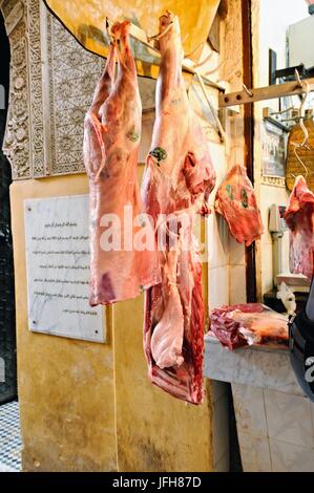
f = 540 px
Operator: For this image, determine the depth of the white sign board.
Robot: Around 8 feet.
Operator: size check: the hanging meat carcass near (176, 207) or the white sign board, which wins?
Robot: Going with the hanging meat carcass.
Operator: Is the width of the small cut of meat near (239, 206) above 1 foot?
Robot: no
Operator: What's the camera depth reading for the small cut of meat near (239, 206)?
Robot: The depth is 7 feet.
Operator: How long is the small cut of meat near (239, 206) in reality?
Robot: 1 foot end to end.
Operator: How far off is the hanging meat carcass near (176, 207) from whoever took this picture?
Robot: Maybe 5 feet.
